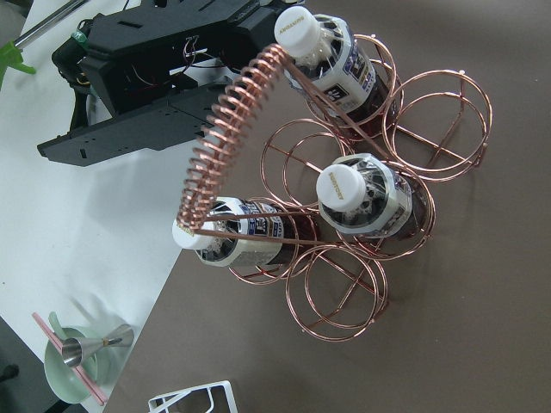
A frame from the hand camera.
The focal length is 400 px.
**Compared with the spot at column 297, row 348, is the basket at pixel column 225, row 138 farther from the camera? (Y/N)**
N.

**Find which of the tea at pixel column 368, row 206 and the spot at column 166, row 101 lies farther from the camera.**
spot at column 166, row 101

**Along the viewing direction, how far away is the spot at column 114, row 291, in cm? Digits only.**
72.9

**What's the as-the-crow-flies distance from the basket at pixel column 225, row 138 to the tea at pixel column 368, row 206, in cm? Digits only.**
11.3

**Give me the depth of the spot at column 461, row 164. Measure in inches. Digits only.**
16.6

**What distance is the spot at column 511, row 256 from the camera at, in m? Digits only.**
0.401

